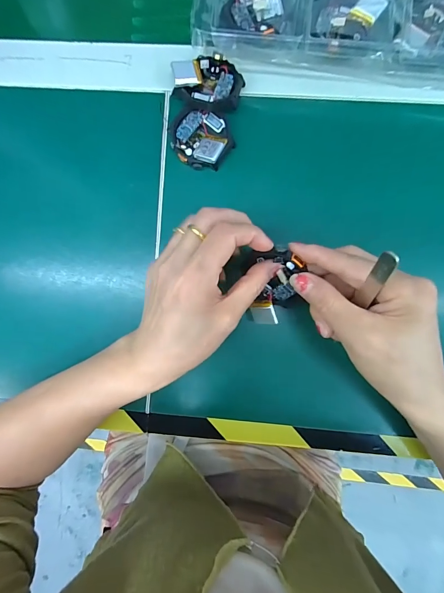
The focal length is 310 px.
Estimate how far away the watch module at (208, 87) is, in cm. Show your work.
Edge pixels: (174, 83), (245, 83)
Real size ≈ 5.8 cm
Size in pixels = 245 - 174 = 71 px
Depth = focal length × real size / size in pixels = 310 × 5.8 / 71 = 25.3 cm
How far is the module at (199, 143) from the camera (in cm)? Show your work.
Edge pixels: (171, 142), (234, 142)
Real size ≈ 5.3 cm
Size in pixels = 234 - 171 = 63 px
Depth = focal length × real size / size in pixels = 310 × 5.3 / 63 = 26.1 cm
